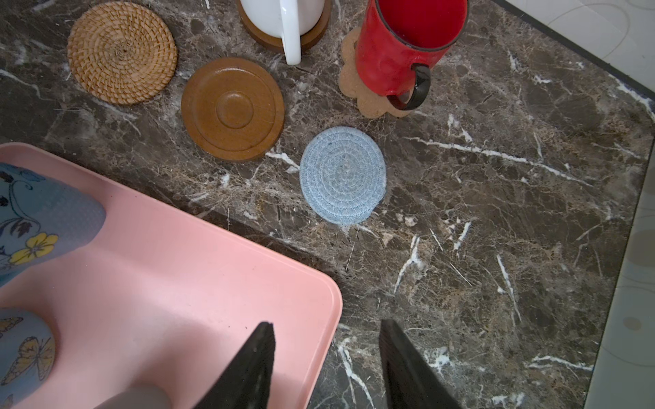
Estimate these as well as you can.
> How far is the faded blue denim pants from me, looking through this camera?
I can't see the faded blue denim pants here.
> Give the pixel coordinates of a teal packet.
I can't tell, because I don't see any teal packet.
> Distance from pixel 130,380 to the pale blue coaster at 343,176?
roughly 29.8 cm
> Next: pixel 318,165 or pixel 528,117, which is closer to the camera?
Pixel 318,165 is closest.
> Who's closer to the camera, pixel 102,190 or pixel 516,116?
The closer one is pixel 102,190.
